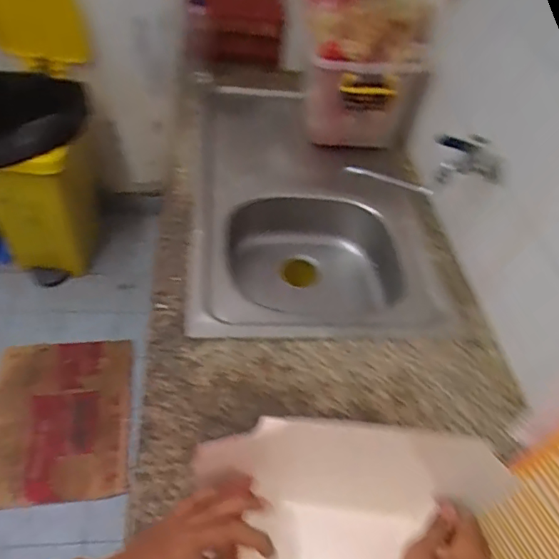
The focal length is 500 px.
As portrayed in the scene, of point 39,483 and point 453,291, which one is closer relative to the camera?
point 453,291

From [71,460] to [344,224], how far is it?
1.11 meters

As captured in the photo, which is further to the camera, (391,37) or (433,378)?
(391,37)

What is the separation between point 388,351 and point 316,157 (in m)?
0.67

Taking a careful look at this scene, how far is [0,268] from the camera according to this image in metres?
2.05

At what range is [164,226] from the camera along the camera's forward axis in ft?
3.84

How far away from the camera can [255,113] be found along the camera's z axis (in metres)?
1.48

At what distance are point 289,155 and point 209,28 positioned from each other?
2.181ft

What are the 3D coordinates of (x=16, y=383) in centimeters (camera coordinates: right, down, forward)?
(-83.9, 33.3, 158.1)

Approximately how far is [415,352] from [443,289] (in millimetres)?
355

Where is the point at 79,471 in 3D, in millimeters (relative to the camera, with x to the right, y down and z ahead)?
(-615, 591, 1525)

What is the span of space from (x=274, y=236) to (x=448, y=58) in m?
0.58

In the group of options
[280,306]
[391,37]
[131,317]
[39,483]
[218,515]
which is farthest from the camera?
[131,317]

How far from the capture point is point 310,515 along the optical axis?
0.49 meters

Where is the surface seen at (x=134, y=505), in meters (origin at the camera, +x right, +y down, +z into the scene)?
(-0.188, 0.292, 0.641)

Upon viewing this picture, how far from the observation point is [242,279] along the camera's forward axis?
3.850 feet

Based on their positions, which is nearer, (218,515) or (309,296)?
(218,515)

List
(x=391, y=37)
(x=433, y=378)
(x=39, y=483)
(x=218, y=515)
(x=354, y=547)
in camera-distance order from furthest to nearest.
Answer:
(x=39, y=483), (x=391, y=37), (x=433, y=378), (x=354, y=547), (x=218, y=515)

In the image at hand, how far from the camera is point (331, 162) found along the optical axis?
4.357ft

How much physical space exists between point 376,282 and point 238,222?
35.9 centimetres

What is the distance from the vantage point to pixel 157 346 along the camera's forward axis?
816 mm

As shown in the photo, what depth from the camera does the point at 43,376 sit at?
1.75 m

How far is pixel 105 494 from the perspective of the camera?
1511mm
